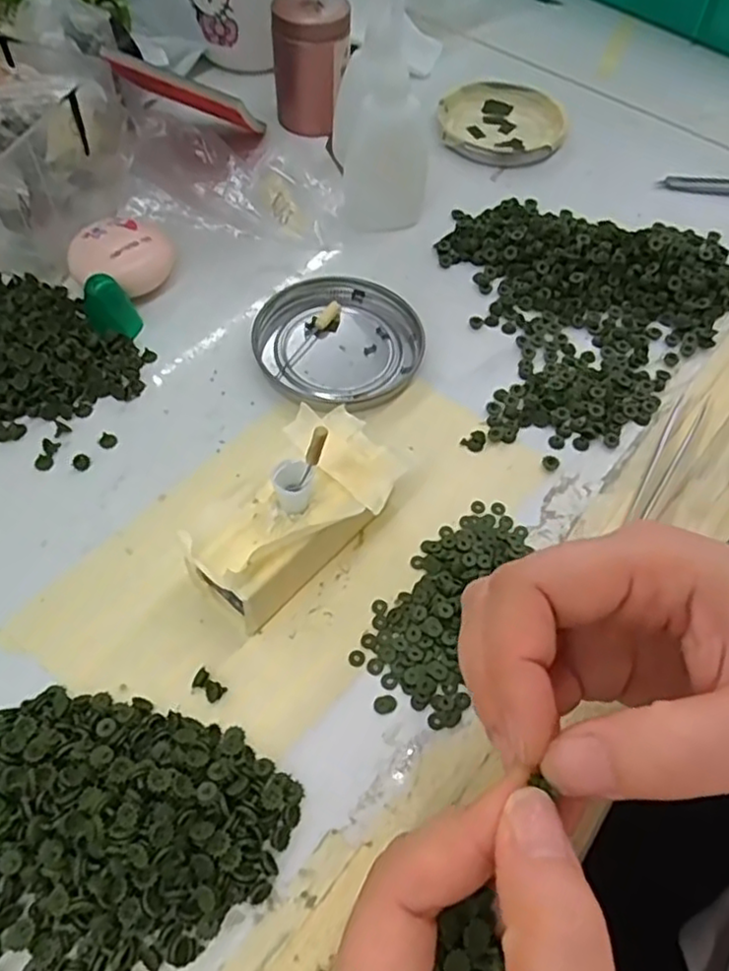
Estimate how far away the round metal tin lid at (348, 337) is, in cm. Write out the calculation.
Opposite edges: (251, 344), (424, 344)
True span: about 8.3 cm
Span in pixels = 424 - 251 = 173 px
Focal length: about 680 px
Depth = focal length * true span / span in pixels = 680 * 8.3 / 173 = 32.6 cm
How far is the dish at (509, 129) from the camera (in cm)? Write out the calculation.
Opposite edges: (436, 111), (565, 137)
True span: about 8.4 cm
Span in pixels = sqrt((565 - 436)^2 + (137 - 111)^2) = 132 px
Depth = focal length * true span / span in pixels = 680 * 8.4 / 132 = 43.3 cm
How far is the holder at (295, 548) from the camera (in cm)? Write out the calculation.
Opposite edges: (198, 580), (363, 421)
True span: about 8.6 cm
Span in pixels = sqrt((363 - 198)^2 + (580 - 421)^2) = 229 px
Depth = focal length * true span / span in pixels = 680 * 8.6 / 229 = 25.5 cm
